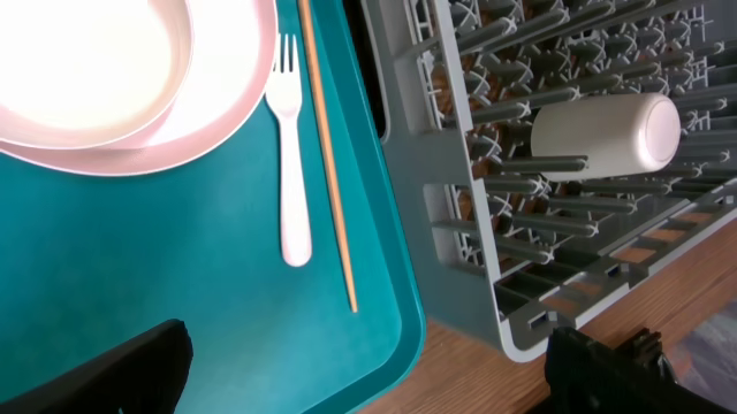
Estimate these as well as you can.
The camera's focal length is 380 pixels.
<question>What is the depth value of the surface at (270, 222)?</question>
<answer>About 267 mm.</answer>
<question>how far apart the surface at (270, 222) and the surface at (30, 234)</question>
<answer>About 134 mm.</answer>
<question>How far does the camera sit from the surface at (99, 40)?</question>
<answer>About 212 mm.</answer>
